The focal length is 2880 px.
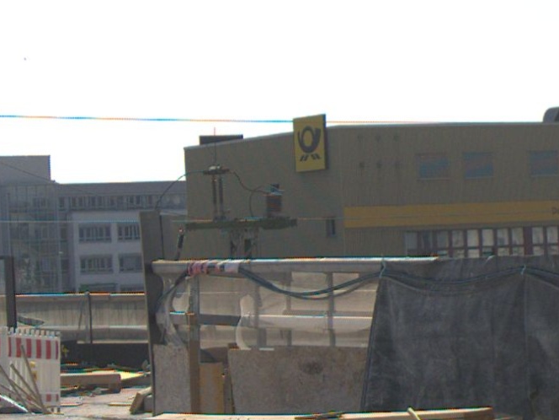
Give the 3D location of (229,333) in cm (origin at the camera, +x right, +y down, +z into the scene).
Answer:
(-51, 126, 2961)

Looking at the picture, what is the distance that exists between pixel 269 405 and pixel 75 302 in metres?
19.2

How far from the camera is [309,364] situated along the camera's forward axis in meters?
25.6

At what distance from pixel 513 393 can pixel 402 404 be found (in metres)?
1.50

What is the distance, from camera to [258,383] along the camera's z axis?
1039 inches

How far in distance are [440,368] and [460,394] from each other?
0.32 meters

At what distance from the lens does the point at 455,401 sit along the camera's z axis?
2368cm

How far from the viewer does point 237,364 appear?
2725 centimetres

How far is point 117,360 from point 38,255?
6.93 ft

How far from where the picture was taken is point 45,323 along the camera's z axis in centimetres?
4528

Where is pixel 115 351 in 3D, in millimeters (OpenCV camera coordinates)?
(-2552, 2187, 44940)

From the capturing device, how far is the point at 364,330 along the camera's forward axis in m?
24.9

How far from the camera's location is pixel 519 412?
23059 millimetres

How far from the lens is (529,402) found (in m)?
22.9

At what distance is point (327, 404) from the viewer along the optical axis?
2544 centimetres

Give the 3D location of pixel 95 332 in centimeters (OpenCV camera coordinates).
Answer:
(-289, 191, 4512)
